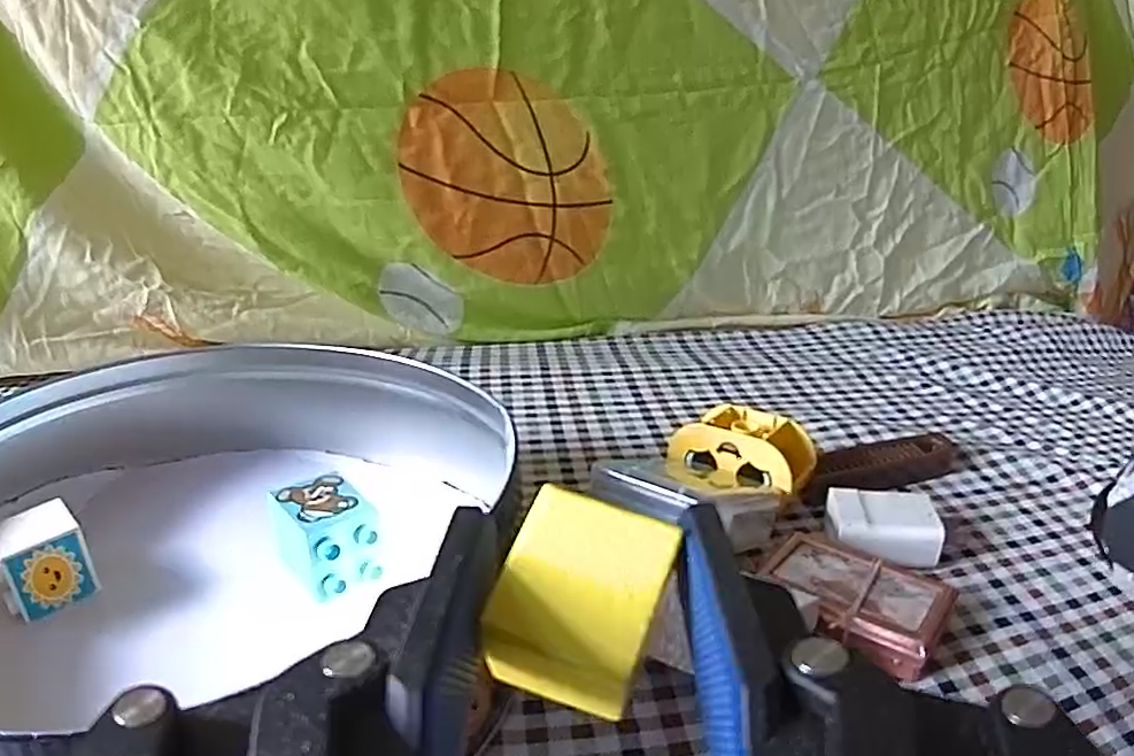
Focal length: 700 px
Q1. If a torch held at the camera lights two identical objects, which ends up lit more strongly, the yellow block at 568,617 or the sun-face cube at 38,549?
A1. the yellow block

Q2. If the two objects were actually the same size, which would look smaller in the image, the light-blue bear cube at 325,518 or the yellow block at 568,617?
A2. the light-blue bear cube

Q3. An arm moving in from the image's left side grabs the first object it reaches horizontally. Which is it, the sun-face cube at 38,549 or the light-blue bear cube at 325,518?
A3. the sun-face cube

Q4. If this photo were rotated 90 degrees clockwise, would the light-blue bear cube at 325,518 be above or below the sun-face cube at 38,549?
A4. below

